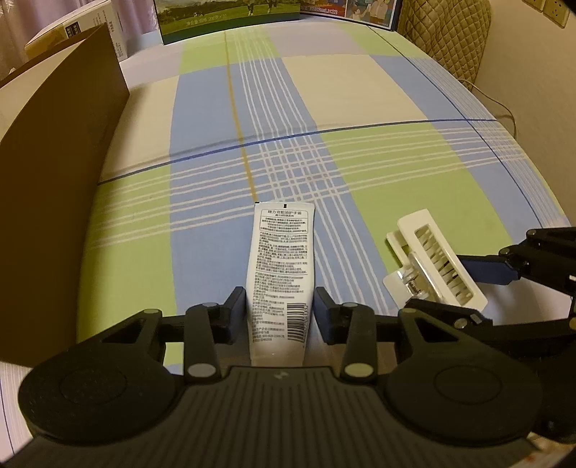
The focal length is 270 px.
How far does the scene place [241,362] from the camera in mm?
139

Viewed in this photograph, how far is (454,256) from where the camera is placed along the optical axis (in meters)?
0.146

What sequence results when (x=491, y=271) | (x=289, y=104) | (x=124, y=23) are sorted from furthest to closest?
(x=124, y=23), (x=289, y=104), (x=491, y=271)

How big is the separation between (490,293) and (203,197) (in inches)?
9.54

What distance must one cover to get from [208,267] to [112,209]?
0.108 metres

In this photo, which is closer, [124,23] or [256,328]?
[256,328]

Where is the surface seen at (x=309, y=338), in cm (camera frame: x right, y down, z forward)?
(1.6, 6.4, 14.6)

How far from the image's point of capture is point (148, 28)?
406 mm

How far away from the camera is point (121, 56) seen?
340 mm

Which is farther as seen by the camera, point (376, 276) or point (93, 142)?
point (93, 142)

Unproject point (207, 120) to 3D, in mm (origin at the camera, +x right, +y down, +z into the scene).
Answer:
(-75, -109, 250)

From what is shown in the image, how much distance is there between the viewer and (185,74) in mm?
302

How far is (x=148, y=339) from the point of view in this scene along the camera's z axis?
0.071m

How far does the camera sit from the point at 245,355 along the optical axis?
141mm

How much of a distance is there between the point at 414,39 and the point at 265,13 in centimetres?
39.6

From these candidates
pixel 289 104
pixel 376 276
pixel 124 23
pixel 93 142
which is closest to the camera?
pixel 376 276

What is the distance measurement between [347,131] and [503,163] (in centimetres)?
20.4

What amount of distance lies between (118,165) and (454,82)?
0.481m

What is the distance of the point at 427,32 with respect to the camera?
47.6cm

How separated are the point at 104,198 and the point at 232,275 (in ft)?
0.472

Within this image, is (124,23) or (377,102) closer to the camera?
(377,102)

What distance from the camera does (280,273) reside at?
159 mm

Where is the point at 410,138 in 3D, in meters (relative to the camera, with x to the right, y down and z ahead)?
(0.133, -0.092, 0.243)
